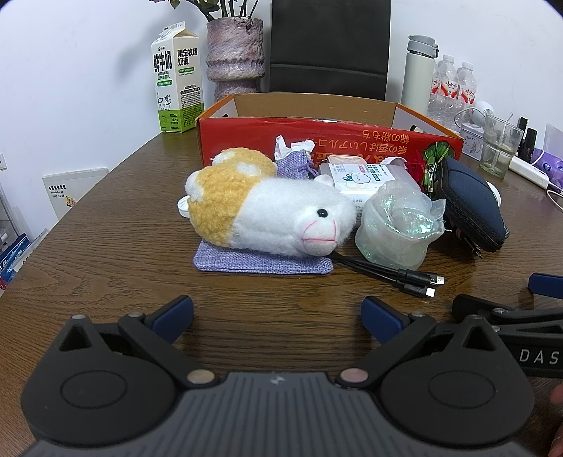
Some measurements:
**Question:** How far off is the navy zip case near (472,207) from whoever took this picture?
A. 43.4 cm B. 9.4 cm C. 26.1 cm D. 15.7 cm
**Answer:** D

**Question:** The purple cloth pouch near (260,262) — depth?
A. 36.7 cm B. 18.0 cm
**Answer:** B

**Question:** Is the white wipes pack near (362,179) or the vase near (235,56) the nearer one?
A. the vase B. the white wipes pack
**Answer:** B

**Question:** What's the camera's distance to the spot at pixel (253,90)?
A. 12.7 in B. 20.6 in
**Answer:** B

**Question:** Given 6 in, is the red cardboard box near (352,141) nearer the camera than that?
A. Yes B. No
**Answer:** B

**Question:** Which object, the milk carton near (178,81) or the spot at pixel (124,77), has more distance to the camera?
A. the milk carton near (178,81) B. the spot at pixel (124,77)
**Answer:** B

